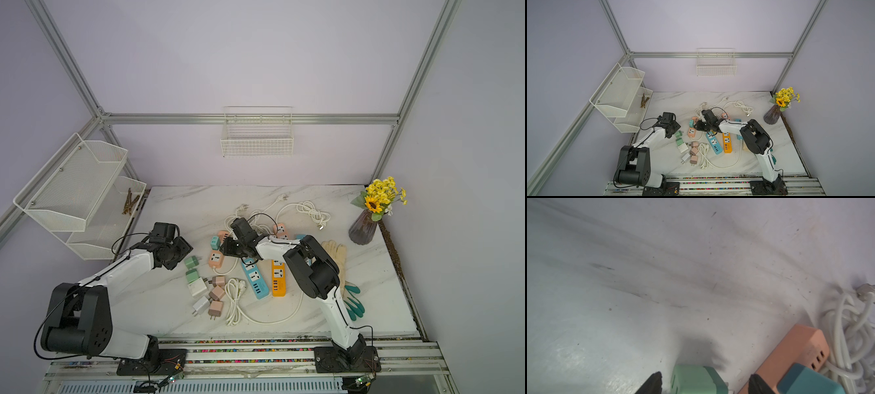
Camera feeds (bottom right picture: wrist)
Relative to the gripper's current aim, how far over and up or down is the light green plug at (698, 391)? 0.3 in to the left / 1.0 in down
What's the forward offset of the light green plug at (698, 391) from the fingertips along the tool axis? 0.4 in
